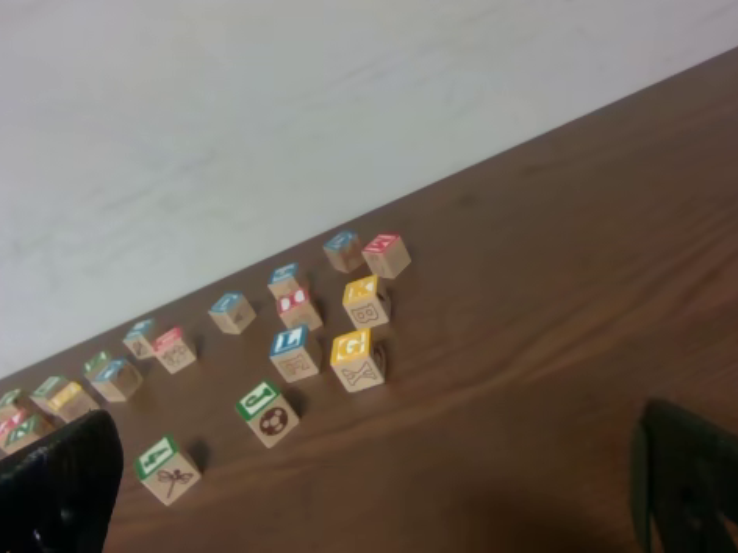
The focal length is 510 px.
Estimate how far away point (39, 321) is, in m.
0.657
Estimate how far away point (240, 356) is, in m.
0.475
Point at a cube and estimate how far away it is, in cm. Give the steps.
Location: (166, 469)
Opposite edges: (147, 449), (184, 492)
Span in the image = √((184 - 147)² + (492 - 449)²) = 57 px
Physical span ≈ 4.0 cm
Depth = focal length × physical span / span in the image = 510 × 4.0 / 57 = 35.8 cm
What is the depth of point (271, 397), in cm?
35.7
